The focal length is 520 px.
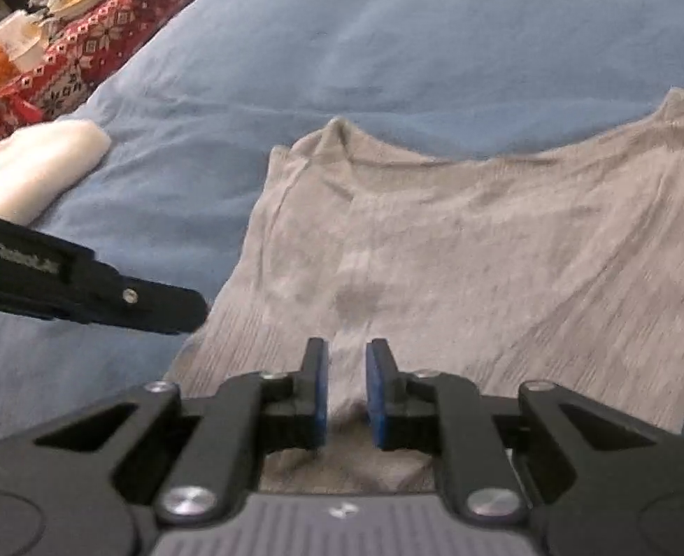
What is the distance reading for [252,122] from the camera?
0.385 meters

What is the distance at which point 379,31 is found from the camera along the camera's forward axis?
1.343ft

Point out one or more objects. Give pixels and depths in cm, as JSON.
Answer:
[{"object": "red cloth", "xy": [80, 47], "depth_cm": 117.0}]

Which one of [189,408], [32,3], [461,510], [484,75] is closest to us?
[461,510]

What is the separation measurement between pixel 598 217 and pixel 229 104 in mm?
312

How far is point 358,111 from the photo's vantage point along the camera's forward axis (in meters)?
0.349

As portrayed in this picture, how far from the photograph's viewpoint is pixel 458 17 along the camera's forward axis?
37.7cm

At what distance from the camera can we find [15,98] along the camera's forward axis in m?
1.065

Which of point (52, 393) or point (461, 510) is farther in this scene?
point (52, 393)

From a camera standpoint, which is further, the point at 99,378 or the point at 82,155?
the point at 82,155

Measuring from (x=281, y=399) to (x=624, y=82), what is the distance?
0.279m

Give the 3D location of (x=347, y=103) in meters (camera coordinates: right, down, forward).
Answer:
(0.004, -0.125, 0.359)

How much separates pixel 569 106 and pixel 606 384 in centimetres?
17.7

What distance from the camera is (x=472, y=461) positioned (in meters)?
0.068

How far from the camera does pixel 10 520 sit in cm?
5.0

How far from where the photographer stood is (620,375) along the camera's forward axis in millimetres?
159

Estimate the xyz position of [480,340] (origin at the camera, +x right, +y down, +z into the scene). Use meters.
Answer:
(0.050, 0.023, 0.182)

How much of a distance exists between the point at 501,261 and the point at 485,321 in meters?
0.037
